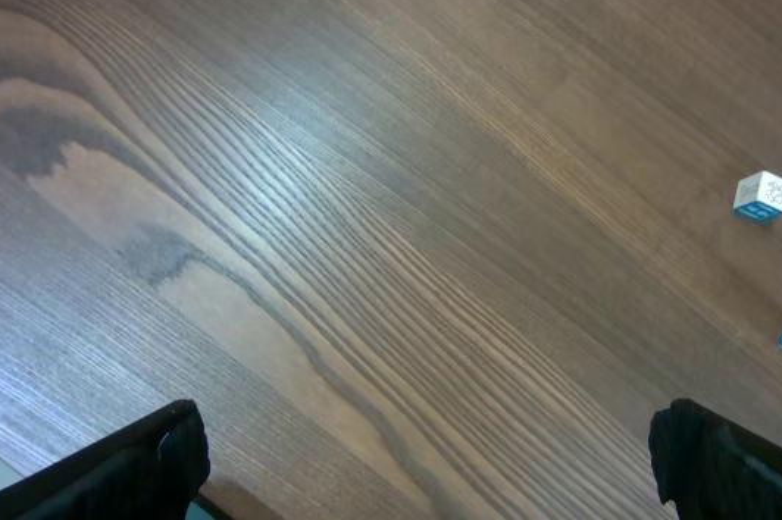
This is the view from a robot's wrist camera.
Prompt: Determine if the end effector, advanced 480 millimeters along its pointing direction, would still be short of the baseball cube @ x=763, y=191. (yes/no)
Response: no

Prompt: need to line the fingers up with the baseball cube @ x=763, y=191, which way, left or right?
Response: right

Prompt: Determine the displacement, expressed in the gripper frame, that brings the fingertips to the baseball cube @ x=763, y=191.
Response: right by 287 millimeters / down by 60 millimeters / forward by 329 millimeters

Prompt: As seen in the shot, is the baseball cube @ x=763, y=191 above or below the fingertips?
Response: above

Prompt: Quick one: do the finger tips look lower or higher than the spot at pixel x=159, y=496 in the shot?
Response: higher

